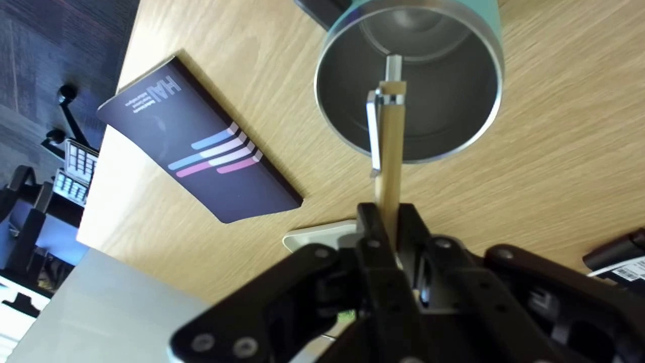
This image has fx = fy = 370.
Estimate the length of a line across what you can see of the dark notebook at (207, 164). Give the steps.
Actual size ≈ 21.0 cm
Edge pixels: (134, 83), (253, 216)
Apparent size = √((253 - 134)² + (216 - 83)²) = 178 px
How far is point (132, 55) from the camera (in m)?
0.35
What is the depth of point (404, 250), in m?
0.15
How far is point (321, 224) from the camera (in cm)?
48.9
